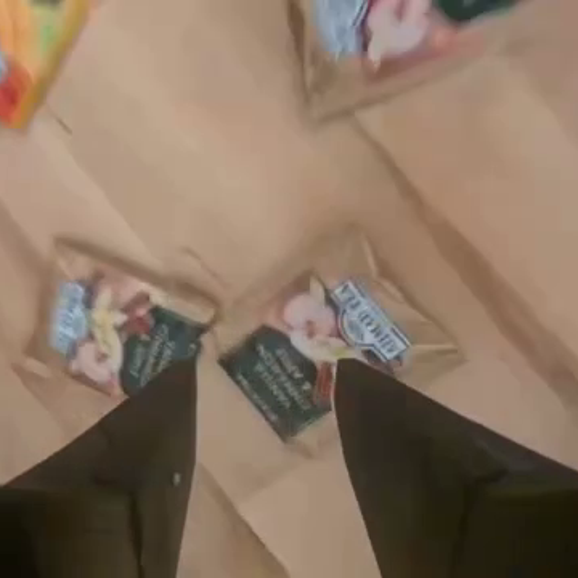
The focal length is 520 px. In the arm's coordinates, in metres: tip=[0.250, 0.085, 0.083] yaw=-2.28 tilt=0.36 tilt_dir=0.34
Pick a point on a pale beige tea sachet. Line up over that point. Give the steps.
Pale beige tea sachet: at (320, 350)
Spot straight below the gripper: (325, 299)
Offset right in the image ~ -0.001 m
Offset up in the image ~ -0.021 m
Image right, in the arm's axes = (cos(yaw), sin(yaw)) = (cos(-2.28), sin(-2.28)) = (-0.651, -0.759)
Image up, in the arm's axes = (-sin(yaw), cos(yaw)) = (0.759, -0.651)
Move = offset right * image right + offset up * image up = -0.001 * (-0.651, -0.759) + (-0.021) * (0.759, -0.651) = (-0.015, 0.014) m
Target = tip + move = (0.250, 0.085) + (-0.015, 0.014) = (0.235, 0.099) m
Distance to move = sqrt((-0.015)**2 + 0.014**2) = 0.021 m
Lined up already (within 0.02 m)? 0.021 >= 0.02, so no
